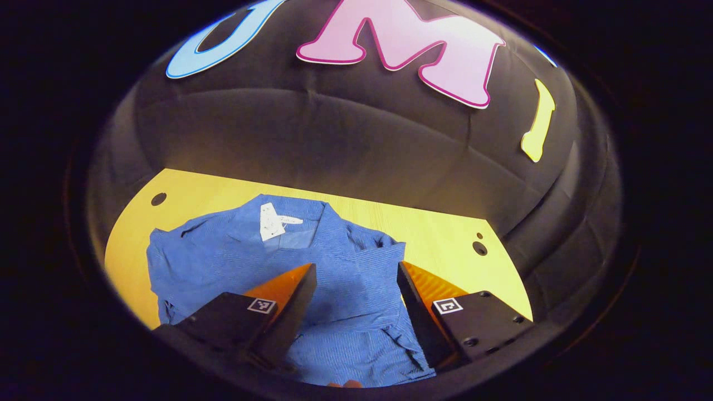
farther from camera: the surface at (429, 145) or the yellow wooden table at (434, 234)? The yellow wooden table at (434, 234).
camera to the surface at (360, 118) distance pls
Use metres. 0.290 m.
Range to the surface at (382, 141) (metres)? 0.324 m.
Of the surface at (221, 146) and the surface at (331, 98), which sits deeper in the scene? The surface at (221, 146).
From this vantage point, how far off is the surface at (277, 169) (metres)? 0.372 m.
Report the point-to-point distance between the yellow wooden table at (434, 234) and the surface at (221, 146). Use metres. 0.566 m.
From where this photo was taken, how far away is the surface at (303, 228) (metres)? 0.311 m.
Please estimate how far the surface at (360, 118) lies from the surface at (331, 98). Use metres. 0.068 m.
